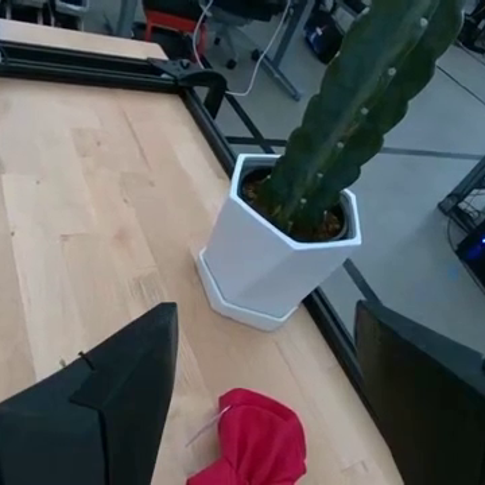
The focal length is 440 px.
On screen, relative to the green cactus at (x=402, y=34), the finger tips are lower.
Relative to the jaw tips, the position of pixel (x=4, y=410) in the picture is lower.
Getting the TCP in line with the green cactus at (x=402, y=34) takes 11cm to the right and 9cm up.
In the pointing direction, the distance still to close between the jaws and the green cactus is 23cm.
